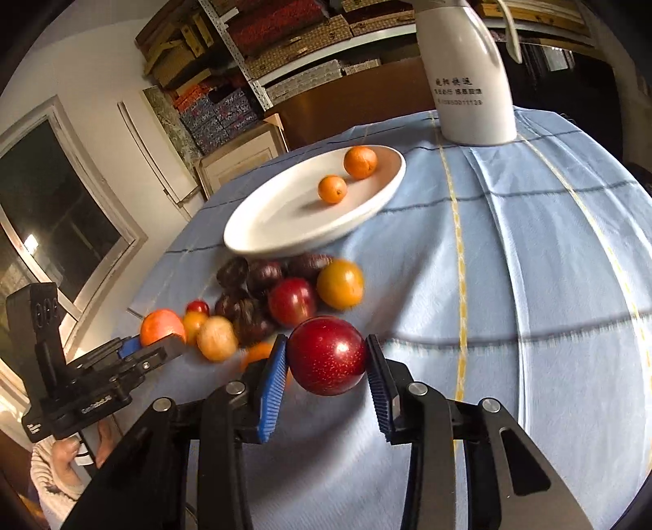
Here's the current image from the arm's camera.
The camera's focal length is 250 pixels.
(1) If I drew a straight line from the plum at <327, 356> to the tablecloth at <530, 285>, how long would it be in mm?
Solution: Roughly 155 mm.
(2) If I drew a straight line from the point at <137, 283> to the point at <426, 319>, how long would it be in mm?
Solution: Roughly 1401 mm.
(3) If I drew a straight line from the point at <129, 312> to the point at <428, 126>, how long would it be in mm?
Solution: Roughly 707 mm.
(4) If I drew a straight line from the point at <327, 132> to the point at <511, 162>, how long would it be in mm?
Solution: Roughly 1030 mm.
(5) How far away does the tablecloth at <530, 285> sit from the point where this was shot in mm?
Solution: Depth: 139 mm.
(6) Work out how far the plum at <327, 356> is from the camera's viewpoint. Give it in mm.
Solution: About 100 mm from the camera.
